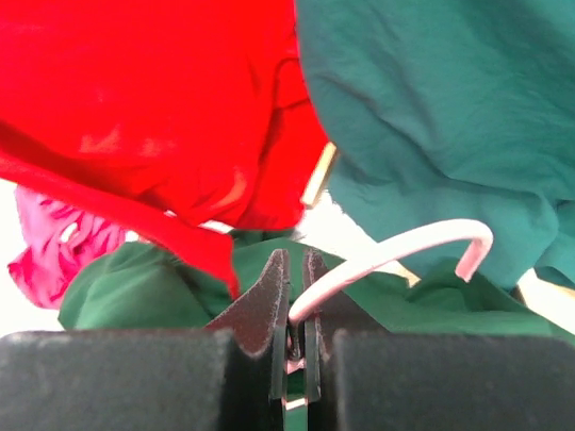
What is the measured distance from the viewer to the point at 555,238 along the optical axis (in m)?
0.363

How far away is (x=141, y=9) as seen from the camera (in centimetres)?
26.9

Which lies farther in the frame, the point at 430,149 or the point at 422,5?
the point at 430,149

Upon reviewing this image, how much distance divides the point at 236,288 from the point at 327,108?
0.566 feet

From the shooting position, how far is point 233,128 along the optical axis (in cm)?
38.0

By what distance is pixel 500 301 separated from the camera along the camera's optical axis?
363 millimetres

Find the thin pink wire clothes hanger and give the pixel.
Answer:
[388,254]

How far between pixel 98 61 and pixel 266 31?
0.758 ft

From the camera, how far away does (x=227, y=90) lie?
0.373 meters

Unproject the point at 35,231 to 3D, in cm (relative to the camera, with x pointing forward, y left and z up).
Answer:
(57.3, 33.9, -2.1)

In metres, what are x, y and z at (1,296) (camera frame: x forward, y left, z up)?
(0.607, 0.406, -0.115)

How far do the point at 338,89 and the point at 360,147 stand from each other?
0.096 meters

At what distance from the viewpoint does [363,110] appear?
14.24 inches

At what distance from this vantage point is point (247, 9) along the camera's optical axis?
0.387 metres

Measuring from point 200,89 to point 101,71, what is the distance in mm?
98

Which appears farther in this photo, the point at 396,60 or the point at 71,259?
the point at 71,259

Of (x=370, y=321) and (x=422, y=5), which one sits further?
(x=422, y=5)

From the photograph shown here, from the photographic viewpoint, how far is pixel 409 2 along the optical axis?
0.238m
